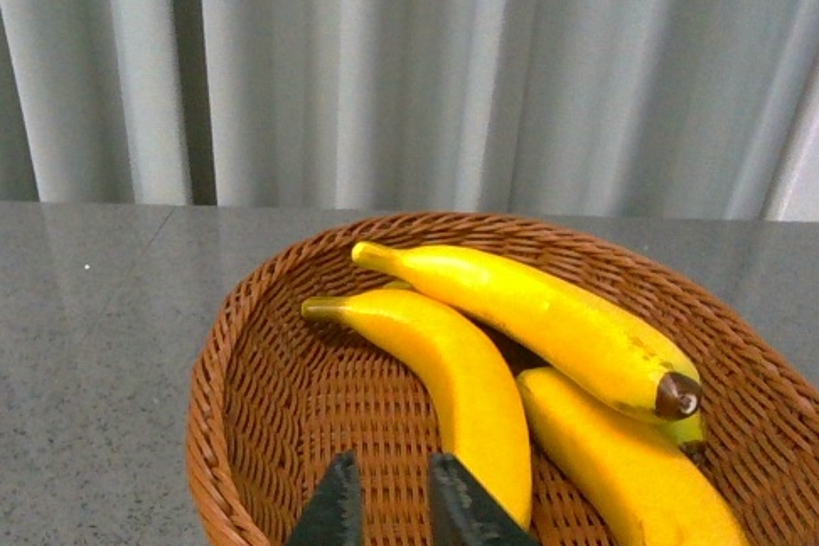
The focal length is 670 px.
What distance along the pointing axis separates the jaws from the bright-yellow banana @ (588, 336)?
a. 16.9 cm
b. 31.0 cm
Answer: a
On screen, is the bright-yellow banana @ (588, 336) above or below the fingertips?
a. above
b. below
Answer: a
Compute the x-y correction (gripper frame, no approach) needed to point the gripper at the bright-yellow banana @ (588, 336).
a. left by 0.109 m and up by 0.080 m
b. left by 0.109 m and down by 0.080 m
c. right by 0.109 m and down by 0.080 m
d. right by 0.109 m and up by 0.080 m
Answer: c
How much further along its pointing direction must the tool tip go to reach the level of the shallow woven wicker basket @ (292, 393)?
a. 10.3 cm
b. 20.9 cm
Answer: b
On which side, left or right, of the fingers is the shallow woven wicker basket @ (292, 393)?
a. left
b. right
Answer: a
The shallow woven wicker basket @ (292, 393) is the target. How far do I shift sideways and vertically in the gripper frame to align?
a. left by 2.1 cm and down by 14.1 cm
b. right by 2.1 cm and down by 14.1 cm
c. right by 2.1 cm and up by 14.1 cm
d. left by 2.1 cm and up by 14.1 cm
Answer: a
